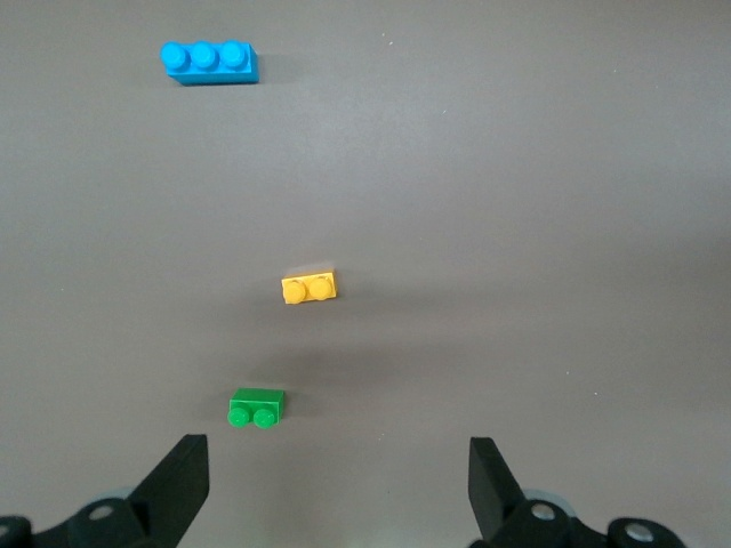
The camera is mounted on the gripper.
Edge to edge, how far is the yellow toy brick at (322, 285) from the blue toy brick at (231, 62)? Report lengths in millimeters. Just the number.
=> 230
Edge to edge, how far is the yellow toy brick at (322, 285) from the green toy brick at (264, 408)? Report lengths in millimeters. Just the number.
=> 132
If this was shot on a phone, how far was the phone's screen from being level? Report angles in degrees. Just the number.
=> 10
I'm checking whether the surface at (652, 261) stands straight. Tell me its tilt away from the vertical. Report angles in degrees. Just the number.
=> 90
